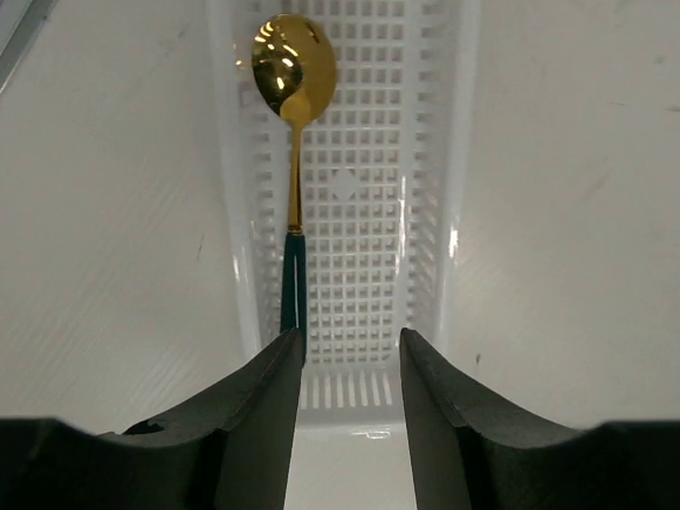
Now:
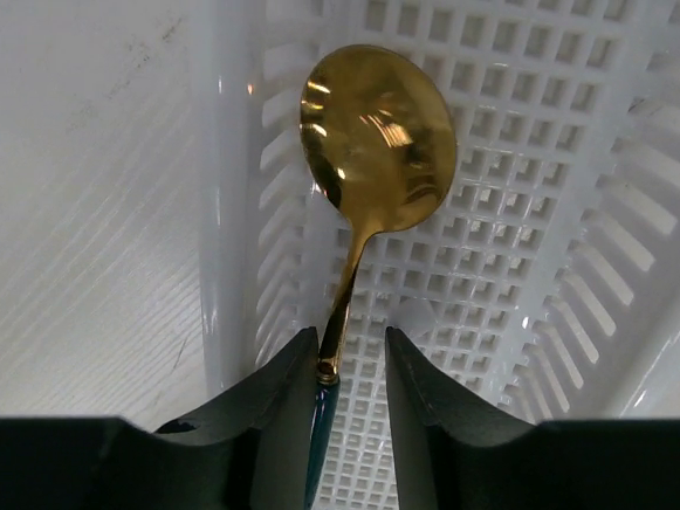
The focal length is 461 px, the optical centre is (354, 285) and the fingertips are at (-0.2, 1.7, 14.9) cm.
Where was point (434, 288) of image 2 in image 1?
[350, 160]
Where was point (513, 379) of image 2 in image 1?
[412, 217]
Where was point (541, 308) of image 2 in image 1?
[414, 161]
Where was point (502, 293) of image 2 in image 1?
[390, 156]
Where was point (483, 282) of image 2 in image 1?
[377, 150]
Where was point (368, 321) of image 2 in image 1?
[316, 191]
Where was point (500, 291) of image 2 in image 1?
[388, 156]
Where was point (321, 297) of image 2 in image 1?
[284, 180]
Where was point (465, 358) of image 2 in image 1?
[381, 207]
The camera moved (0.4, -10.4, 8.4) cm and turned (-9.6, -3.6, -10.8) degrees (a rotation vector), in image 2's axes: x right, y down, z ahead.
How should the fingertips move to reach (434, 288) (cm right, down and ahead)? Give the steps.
Same point in image 1: (350, 160)
Lens distortion: small
With the camera's turn undone = (350, 160) rotated by (9.6, 3.6, 10.8) degrees = (412, 77)
Parallax in y = 77 - 288 = -211 px
Pixels from centre = 77 - 285 = -208 px
Depth = (focal length * move down - pixels from centre * move ahead) / parallax = (461 * (-10.4) - (-208) * 8.4) / (-211) = (-4794.4 - (-1747.2)) / (-211) = -3047.2 / (-211) = 14.4 cm
Right of the camera = (x - centre x) * depth / focal length = (434 - 354) * 14.4 / 461 = 2.5 cm
Down from the camera = (y - centre y) * depth / focal length = (288 - 285) * 14.4 / 461 = 0.1 cm
Offset = (right, down, depth) - fingertips = (2.5, 0.1, 14.4) - (-0.2, 1.7, 14.9) = (2.7, -1.6, -0.5) cm
Would the fingertips close on that exact spot? maybe
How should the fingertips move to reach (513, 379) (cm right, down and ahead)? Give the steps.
Same point in image 1: (412, 217)
Lens distortion: small
With the camera's turn undone = (412, 217) rotated by (9.6, 3.6, 10.8) degrees = (464, 150)
Parallax in y = 150 - 379 = -229 px
Pixels from centre = 150 - 285 = -135 px
Depth = (focal length * move down - pixels from centre * move ahead) / parallax = (461 * (-10.4) - (-135) * 8.4) / (-229) = (-4794.4 - (-1134)) / (-229) = -3660.4 / (-229) = 16.0 cm
Right of the camera = (x - centre x) * depth / focal length = (513 - 354) * 16.0 / 461 = 5.5 cm
Down from the camera = (y - centre y) * depth / focal length = (379 - 285) * 16.0 / 461 = 3.3 cm
Offset = (right, down, depth) - fingertips = (5.5, 3.3, 16.0) - (-0.2, 1.7, 14.9) = (5.7, 1.6, 1.1) cm
Would the fingertips close on that exact spot? no
